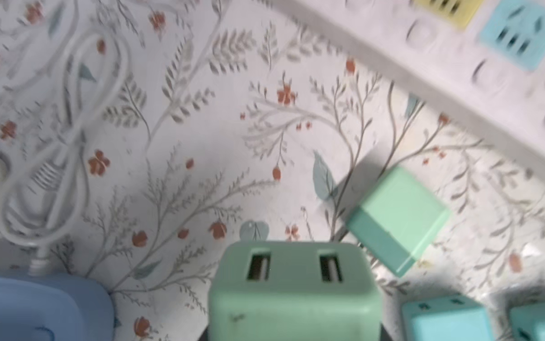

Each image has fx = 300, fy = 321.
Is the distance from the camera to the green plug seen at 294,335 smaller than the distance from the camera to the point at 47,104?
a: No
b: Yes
b
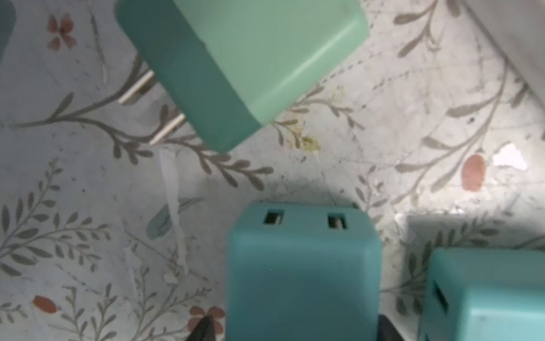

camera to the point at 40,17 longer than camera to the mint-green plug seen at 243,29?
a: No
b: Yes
b
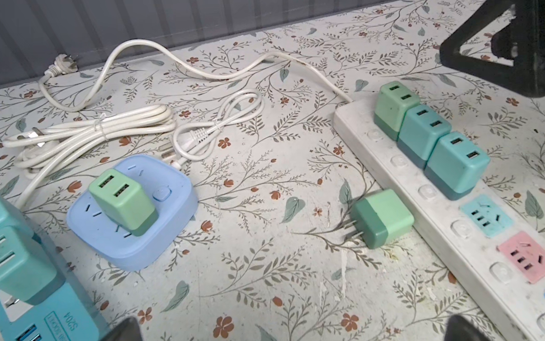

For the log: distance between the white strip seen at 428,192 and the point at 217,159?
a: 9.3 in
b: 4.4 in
a
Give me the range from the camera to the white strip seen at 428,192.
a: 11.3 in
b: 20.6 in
a
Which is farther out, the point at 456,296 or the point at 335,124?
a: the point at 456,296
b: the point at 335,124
b
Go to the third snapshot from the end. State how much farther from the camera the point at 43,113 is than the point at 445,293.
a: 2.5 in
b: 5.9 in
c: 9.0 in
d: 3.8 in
a
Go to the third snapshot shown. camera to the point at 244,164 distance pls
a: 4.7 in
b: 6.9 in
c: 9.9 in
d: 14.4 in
d
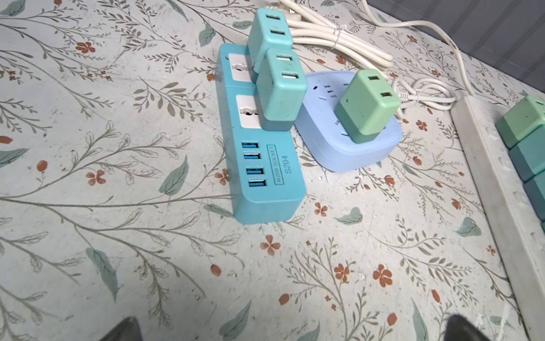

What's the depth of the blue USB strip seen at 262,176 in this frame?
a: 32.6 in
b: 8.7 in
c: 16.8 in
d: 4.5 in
b
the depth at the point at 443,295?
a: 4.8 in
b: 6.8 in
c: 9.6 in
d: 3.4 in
c
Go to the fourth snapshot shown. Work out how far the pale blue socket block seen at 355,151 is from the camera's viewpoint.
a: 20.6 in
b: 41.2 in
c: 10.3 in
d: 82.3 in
c
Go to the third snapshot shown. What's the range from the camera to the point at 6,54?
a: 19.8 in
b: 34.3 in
a
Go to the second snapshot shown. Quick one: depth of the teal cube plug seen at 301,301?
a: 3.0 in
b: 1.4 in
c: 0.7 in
a
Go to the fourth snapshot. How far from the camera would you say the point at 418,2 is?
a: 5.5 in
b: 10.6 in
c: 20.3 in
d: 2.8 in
c
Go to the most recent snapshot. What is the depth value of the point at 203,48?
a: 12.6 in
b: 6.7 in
a
